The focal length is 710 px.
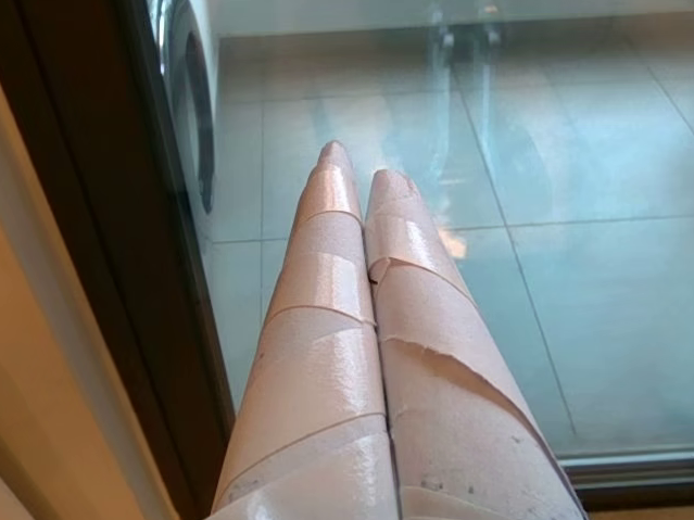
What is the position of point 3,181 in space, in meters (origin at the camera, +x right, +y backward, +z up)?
(-0.223, -0.439, 0.050)

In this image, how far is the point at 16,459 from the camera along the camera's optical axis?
2.072 ft

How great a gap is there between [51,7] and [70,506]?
52.1 cm

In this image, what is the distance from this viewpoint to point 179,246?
590 mm

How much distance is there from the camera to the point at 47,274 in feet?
1.672

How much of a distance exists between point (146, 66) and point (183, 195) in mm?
129

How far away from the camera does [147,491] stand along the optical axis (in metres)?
0.795

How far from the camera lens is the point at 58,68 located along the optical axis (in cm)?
44.5

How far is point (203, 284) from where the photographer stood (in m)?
0.661

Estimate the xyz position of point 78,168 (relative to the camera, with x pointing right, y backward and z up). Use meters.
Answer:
(-0.200, -0.506, 0.067)

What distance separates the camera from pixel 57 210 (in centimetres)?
52.1

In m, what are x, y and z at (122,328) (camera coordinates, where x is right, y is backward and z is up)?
(-0.212, -0.642, -0.064)

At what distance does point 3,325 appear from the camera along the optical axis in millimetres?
490

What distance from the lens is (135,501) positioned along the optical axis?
0.728 m
